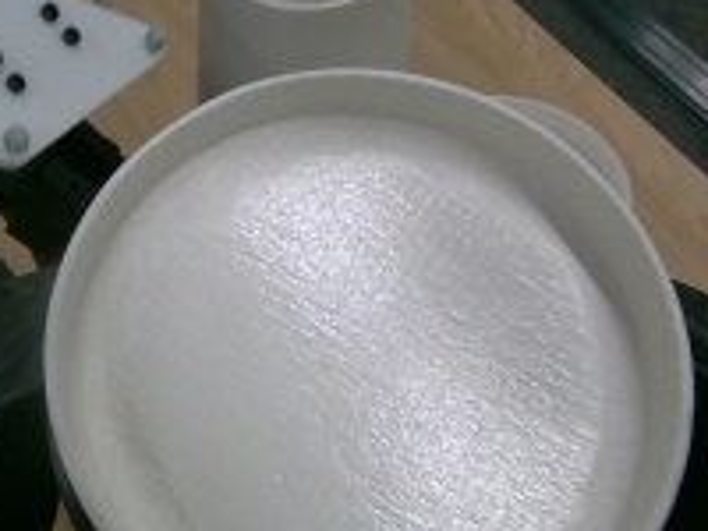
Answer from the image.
The distance from the camera to the spot at pixel (323, 373) is 7.8cm.
The range from the camera to the spot at pixel (189, 107) is 51.0cm.
Between the spot at pixel (384, 306) and the spot at pixel (631, 316), the distance is 2.6cm.
The spot at pixel (47, 362) and the spot at pixel (323, 373) are 2.7cm apart.
